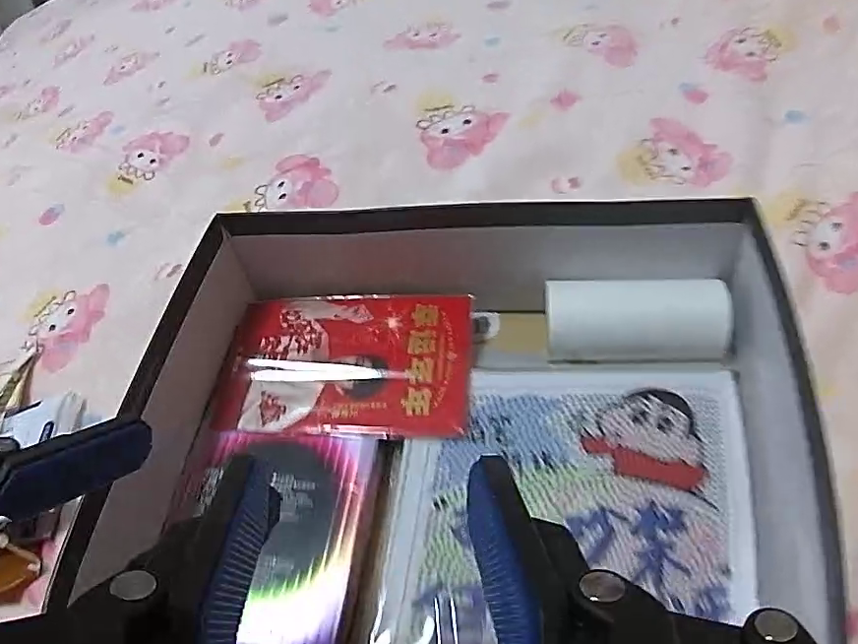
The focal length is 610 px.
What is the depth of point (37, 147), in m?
0.681
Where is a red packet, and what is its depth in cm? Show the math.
Position in the image: (376, 366)
Edge pixels: (226, 366), (469, 366)
Size in the image = 469 − 226 = 243 px
True size ≈ 13.8 cm
Distance from the camera = focal length × true size / size in the image = 610 × 13.8 / 243 = 34.6 cm
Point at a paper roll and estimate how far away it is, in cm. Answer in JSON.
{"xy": [600, 321], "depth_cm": 29.2}
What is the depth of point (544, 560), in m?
0.087
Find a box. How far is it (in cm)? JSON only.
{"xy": [497, 255], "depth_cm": 31.6}
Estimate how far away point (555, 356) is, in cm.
30.3
